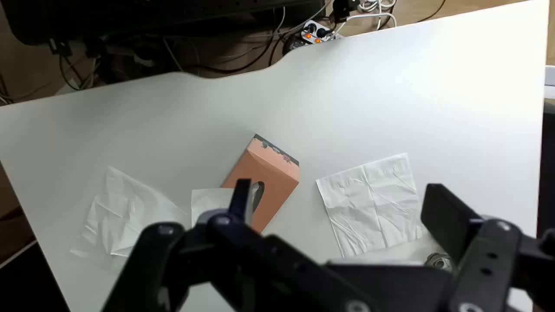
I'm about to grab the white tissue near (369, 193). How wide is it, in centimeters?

Around 20.6 cm across.

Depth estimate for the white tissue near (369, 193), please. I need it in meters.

I'd say 0.728 m.

